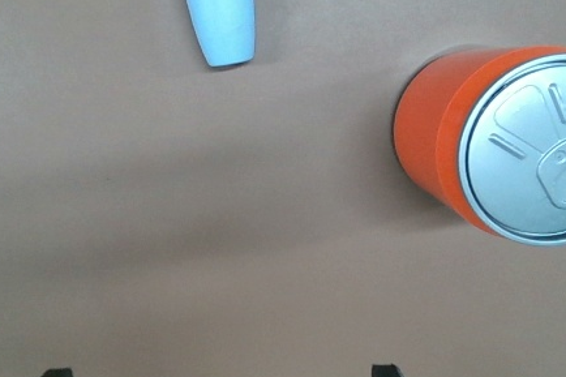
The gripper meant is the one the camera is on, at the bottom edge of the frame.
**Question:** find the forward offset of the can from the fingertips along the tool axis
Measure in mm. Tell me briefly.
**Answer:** About 265 mm along the axis.

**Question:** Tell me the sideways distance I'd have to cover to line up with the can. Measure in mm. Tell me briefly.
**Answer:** 243 mm to the right or so.

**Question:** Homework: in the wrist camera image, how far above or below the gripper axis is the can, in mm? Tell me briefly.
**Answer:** Looks like 72 mm up.

